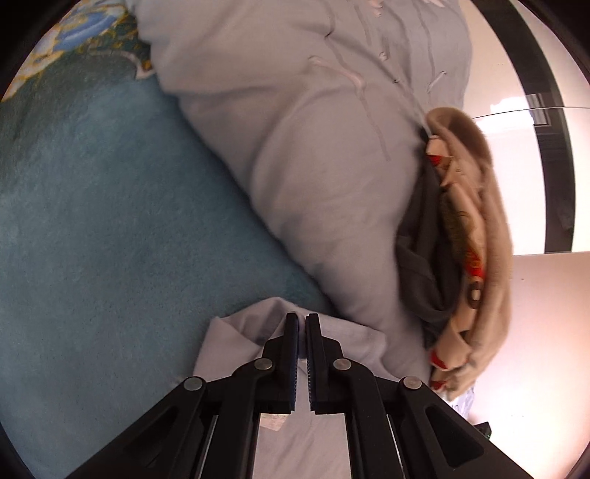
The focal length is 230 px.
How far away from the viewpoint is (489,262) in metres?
0.153

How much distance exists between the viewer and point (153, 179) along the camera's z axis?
0.354ft

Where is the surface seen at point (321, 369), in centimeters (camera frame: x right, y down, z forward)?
(0.8, 4.1, 7.6)

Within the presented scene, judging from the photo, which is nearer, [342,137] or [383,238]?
[342,137]

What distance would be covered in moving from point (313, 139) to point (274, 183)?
3.5 centimetres

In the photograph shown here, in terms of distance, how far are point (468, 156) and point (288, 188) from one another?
0.971 ft

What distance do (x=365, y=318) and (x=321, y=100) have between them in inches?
6.42

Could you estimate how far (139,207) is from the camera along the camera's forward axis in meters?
0.103

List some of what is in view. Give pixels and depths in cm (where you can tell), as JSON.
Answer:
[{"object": "pale blue shirt", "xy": [235, 338], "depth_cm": 12.3}, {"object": "pale blue pillow", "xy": [313, 165], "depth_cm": 12.1}, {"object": "teal bedspread", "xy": [92, 239]}]

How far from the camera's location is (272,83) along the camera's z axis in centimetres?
9.6

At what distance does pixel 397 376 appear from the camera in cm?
21.9

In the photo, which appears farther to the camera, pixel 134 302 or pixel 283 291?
pixel 283 291

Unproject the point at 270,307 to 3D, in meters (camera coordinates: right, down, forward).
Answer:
(-0.018, 0.031, 0.139)

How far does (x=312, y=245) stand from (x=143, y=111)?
0.480ft

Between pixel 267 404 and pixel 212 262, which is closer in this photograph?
pixel 267 404

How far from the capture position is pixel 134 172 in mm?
100

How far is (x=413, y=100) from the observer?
11.51 inches

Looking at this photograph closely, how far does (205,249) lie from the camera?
0.424 ft
